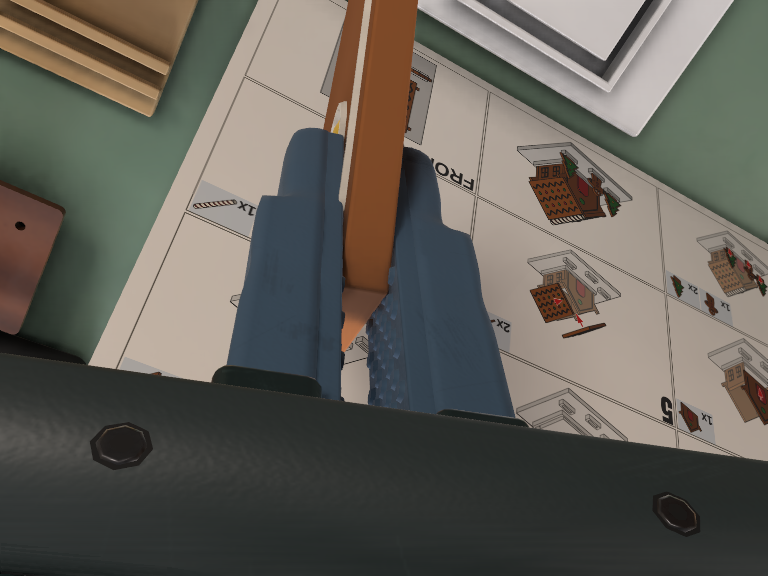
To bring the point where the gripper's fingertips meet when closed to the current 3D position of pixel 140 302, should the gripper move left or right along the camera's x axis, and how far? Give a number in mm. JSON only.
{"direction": "left", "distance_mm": 84}

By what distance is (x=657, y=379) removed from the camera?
38.2 cm

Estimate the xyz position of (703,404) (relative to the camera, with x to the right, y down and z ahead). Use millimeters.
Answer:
(175, 64, 391)

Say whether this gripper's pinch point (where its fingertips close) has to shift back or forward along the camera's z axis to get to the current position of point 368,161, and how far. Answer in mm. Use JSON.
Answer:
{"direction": "back", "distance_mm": 32}

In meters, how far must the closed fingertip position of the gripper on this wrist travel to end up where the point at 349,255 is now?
0.042

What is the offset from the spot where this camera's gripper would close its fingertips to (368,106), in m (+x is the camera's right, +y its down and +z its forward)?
(0.004, -0.008, -0.028)

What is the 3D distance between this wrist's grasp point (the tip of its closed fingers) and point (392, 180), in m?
0.033

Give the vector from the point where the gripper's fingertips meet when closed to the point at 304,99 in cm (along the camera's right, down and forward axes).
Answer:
(-3.3, -7.1, 20.4)

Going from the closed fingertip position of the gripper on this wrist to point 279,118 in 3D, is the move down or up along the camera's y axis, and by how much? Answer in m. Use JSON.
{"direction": "up", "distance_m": 0.058}

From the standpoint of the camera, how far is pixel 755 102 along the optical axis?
46.3 centimetres

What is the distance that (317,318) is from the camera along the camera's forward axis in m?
0.096

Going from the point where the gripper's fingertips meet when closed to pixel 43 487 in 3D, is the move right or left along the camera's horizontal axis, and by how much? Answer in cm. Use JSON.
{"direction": "left", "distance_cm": 1.9}

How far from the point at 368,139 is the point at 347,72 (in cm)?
5.3

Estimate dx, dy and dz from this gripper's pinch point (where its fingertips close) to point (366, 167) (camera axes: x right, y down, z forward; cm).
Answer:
(0.3, 0.3, -3.2)

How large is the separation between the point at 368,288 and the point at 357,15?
0.274 feet

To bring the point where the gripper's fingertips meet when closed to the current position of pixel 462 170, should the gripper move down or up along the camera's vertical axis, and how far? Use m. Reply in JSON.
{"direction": "up", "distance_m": 0.041}

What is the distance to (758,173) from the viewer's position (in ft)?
1.598

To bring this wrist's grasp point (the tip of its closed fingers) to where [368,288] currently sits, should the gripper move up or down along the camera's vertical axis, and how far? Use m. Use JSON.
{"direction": "down", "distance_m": 0.023}

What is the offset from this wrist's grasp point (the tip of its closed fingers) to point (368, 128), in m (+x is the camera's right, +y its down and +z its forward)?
(0.004, -0.004, -0.030)
